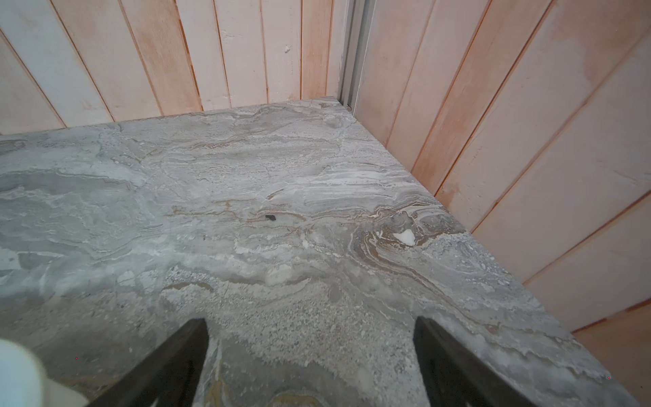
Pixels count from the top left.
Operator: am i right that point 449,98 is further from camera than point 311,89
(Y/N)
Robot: N
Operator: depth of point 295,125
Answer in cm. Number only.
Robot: 37.6
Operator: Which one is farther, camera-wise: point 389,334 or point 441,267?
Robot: point 441,267
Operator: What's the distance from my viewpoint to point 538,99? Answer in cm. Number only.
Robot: 21.7
